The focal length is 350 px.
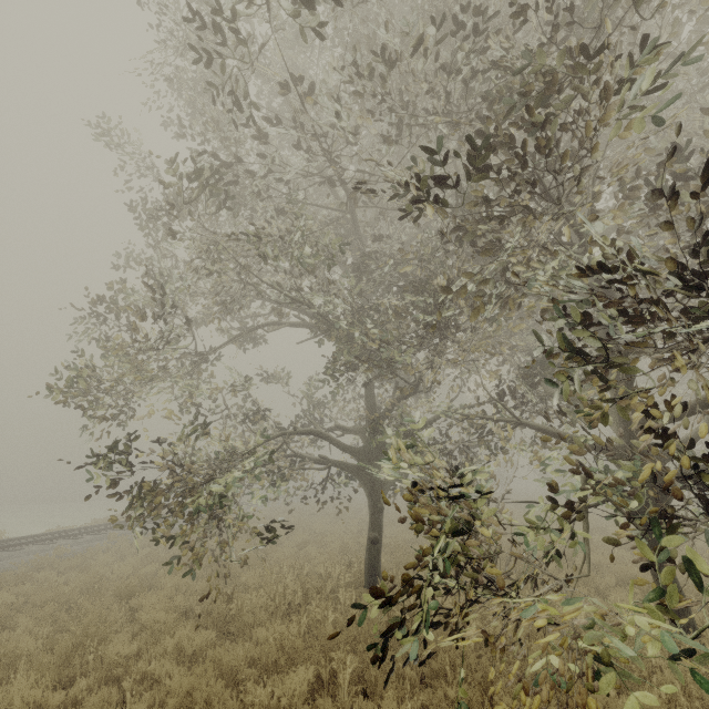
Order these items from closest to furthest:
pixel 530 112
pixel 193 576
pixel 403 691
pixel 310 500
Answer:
pixel 530 112, pixel 403 691, pixel 193 576, pixel 310 500

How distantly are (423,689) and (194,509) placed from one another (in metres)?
4.27

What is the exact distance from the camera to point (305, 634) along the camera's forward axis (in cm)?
631

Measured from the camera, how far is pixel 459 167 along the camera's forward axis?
8.42m

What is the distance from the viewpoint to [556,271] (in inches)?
133

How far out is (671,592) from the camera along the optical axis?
2.37 metres

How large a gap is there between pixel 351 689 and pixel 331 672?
1.18 ft

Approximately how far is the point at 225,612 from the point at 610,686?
746 centimetres

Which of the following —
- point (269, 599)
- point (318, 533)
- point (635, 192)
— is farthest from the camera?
point (318, 533)

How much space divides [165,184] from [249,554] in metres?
11.5

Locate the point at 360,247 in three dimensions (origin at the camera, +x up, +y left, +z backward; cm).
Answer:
(283, -16, -938)

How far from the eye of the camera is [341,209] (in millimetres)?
8773

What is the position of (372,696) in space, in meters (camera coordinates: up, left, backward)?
(-4.92, -0.26, -5.11)

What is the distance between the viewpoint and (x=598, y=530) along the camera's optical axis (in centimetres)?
1566

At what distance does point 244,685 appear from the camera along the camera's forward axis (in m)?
5.42

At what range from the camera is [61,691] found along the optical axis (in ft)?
15.5

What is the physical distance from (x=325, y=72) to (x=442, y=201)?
18.0 feet

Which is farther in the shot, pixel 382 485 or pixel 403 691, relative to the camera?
pixel 382 485

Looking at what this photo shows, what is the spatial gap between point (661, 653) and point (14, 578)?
570 inches

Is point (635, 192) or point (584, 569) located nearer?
point (635, 192)

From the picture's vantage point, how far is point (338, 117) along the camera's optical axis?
474 cm

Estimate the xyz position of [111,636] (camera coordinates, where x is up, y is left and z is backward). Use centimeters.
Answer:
(-507, 438, -638)

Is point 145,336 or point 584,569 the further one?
point 584,569
